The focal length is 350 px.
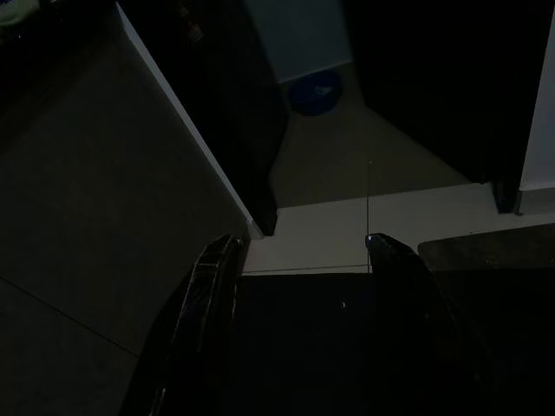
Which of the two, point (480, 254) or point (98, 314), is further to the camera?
point (480, 254)

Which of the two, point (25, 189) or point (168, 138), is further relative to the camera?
point (168, 138)

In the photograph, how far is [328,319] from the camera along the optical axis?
89.5cm

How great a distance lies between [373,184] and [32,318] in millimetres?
949

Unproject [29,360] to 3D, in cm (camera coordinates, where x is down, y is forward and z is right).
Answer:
(22.3, 49.8, -35.4)

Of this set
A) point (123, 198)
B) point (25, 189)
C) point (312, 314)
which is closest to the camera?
point (25, 189)

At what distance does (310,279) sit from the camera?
993 mm

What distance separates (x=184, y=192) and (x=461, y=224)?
72.6cm

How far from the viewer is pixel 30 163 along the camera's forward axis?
20.70 inches

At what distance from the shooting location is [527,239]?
2.774 ft

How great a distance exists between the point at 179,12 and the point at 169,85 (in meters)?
0.278

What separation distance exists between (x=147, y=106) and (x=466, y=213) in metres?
0.851

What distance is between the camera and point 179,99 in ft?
2.713

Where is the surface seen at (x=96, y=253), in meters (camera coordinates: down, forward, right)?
(0.087, 0.613, -0.319)

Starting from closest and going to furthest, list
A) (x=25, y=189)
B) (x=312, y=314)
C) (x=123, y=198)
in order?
(x=25, y=189) → (x=123, y=198) → (x=312, y=314)

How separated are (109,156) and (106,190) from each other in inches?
2.59

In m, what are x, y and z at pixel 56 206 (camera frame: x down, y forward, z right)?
(0.004, 0.556, -0.352)

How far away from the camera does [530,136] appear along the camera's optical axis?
0.730 m

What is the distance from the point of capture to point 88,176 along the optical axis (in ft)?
2.012

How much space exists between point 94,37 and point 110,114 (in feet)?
0.467

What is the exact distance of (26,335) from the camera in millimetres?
497

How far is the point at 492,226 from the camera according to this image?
0.897 metres

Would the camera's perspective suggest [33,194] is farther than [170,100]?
No
